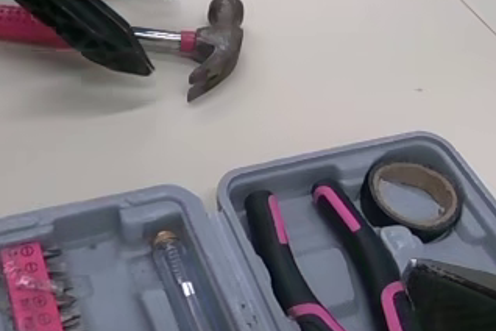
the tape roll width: 4 cm
